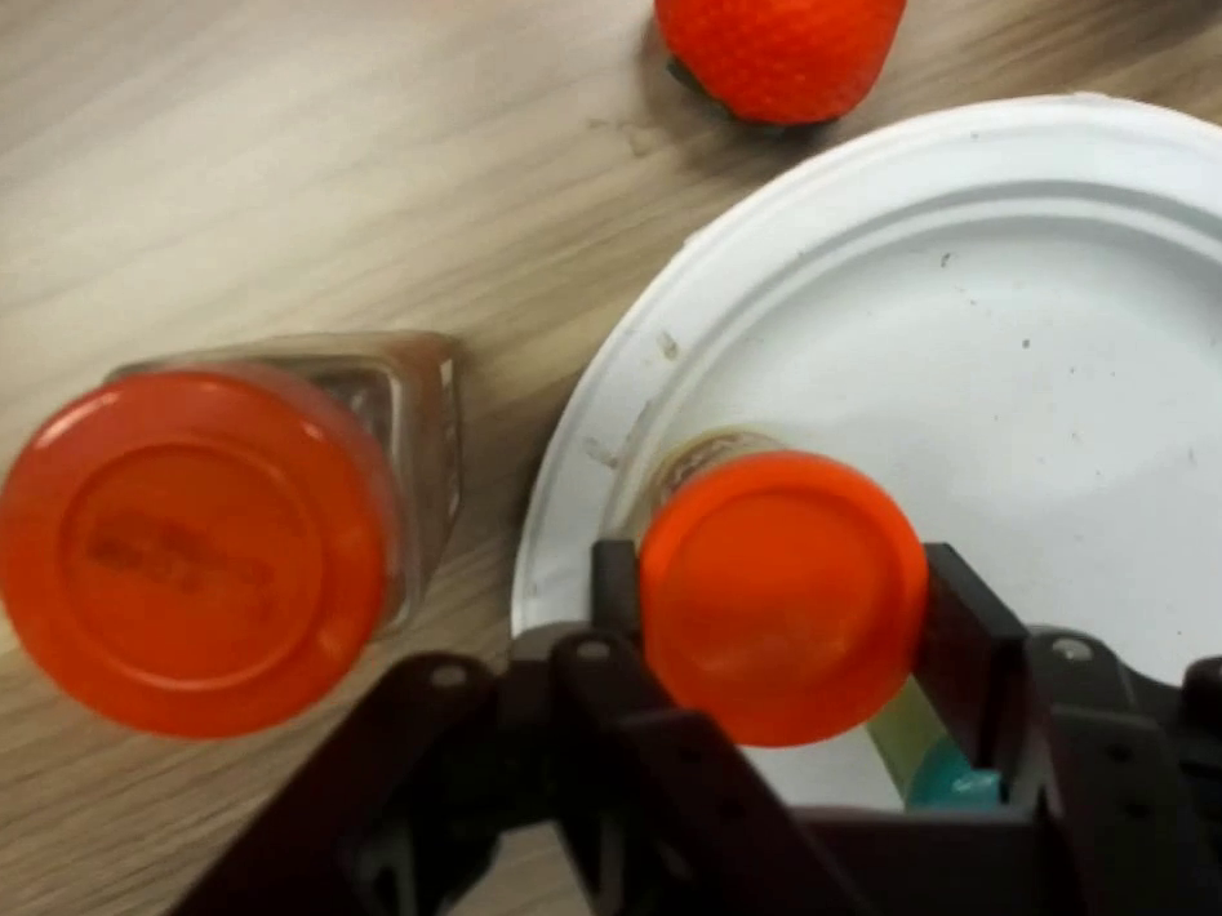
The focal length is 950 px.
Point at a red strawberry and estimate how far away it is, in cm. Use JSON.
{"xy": [785, 56], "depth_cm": 16.5}
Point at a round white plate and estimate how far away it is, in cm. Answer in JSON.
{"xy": [1048, 305], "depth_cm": 20.8}
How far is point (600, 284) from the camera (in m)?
0.207
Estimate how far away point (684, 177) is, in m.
0.203
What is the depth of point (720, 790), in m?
0.090
